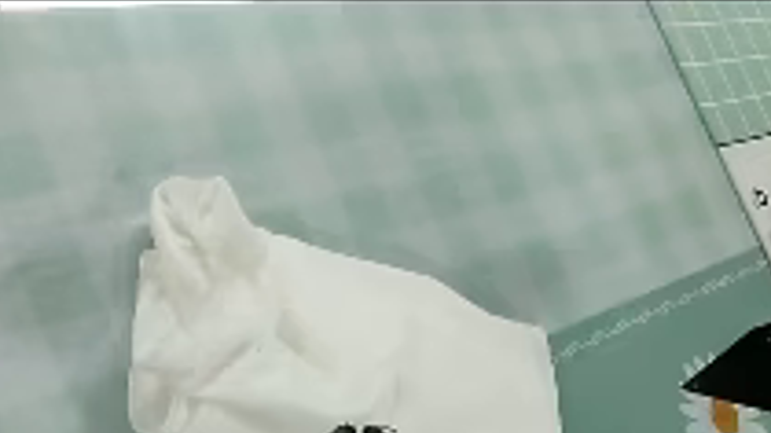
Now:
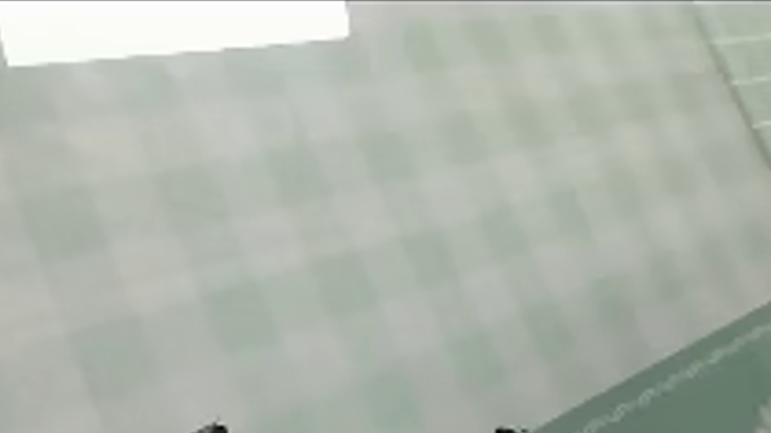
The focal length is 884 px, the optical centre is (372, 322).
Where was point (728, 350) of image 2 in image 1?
[656, 312]
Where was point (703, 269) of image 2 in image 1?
[637, 237]
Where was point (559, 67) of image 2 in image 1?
[508, 45]
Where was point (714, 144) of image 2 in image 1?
[657, 121]
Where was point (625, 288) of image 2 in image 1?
[559, 251]
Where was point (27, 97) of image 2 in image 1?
out of view
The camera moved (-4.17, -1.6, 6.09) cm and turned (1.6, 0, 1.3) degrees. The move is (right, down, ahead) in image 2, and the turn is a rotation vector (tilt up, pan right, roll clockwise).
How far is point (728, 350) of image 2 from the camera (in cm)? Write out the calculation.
Same point in image 1: (656, 312)
Lens distortion: small
Corrected for the turn = (656, 312) rotated by (-1.6, 0, -1.3) degrees = (656, 330)
Disparity in x = 656 − 728 = -72 px
Pixels from centre = 656 − 372 = 284 px
Depth = (focal length × move right − pixels from centre × move ahead) / disparity = (884 × (-4.17) − 284 × 6.09) / (-72) = (-3686.28 − 1729.56) / (-72) = -5415.84 / (-72) = 75.2 cm
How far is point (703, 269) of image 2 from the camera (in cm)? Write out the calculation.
Same point in image 1: (637, 237)
Lens distortion: small
Corrected for the turn = (637, 237) rotated by (-1.6, 0, -1.3) degrees = (635, 256)
Disparity in x = 635 − 703 = -68 px
Pixels from centre = 635 − 372 = 263 px
Depth = (focal length × move right − pixels from centre × move ahead) / disparity = (884 × (-4.17) − 263 × 6.09) / (-68) = (-3686.28 − 1601.67) / (-68) = -5287.95 / (-68) = 77.8 cm
